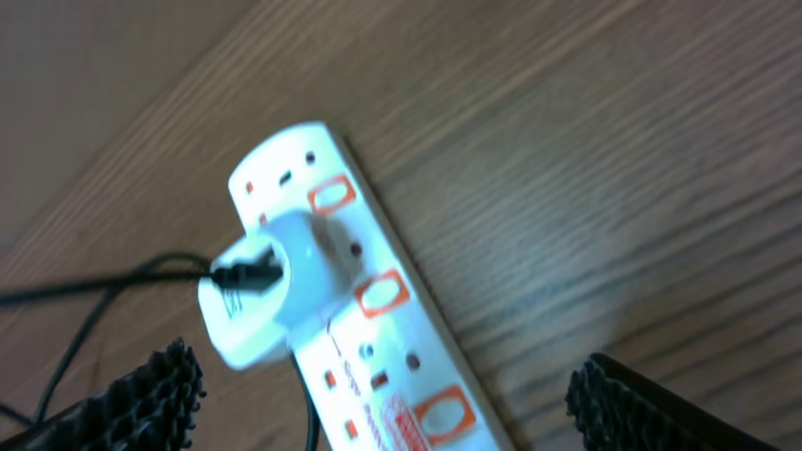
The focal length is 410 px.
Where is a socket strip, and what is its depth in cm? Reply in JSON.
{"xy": [396, 393], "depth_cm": 16.5}
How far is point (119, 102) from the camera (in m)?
0.298
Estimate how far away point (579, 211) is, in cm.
17.2
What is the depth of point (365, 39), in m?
0.236
